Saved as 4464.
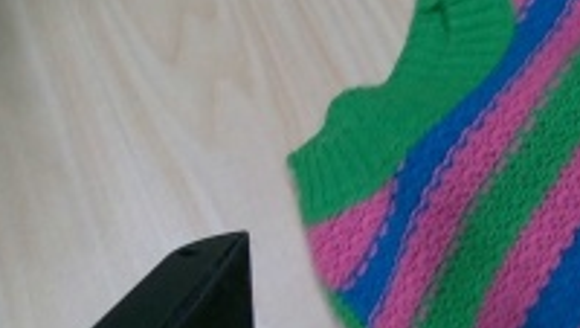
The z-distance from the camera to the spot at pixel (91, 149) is 256 mm.
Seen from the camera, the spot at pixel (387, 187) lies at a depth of 183 mm.
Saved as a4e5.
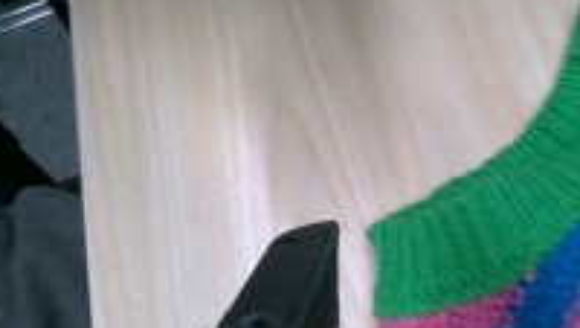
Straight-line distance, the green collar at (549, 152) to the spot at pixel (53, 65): 1163 mm.
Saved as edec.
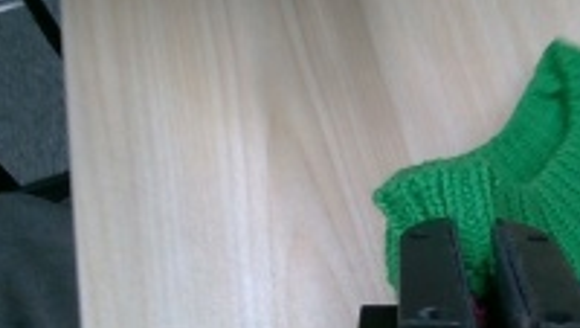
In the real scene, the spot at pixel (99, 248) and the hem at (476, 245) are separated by 133 mm, point to point.
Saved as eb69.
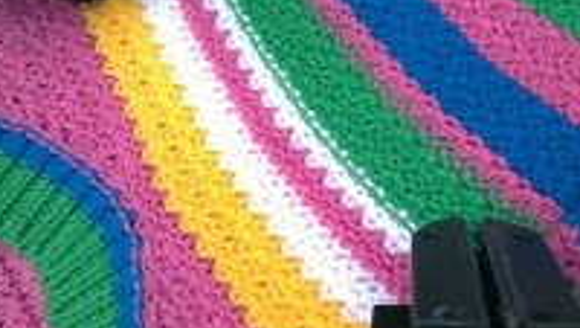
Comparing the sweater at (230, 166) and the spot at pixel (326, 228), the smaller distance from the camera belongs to the spot at pixel (326, 228).
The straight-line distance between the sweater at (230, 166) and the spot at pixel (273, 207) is 14 mm.
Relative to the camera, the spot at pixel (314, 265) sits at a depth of 103 mm.
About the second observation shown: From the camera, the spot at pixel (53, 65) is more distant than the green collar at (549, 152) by 1052 mm.
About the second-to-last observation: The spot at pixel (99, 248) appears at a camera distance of 205 mm.
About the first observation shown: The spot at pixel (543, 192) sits 167 mm from the camera.
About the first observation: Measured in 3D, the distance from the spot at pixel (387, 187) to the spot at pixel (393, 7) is 84 mm.
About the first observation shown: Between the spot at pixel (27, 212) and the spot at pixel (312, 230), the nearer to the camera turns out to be the spot at pixel (312, 230).
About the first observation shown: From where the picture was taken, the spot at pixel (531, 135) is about 167 mm away.
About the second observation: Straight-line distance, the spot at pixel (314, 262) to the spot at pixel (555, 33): 128 mm.
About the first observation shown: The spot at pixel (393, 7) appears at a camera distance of 235 mm.
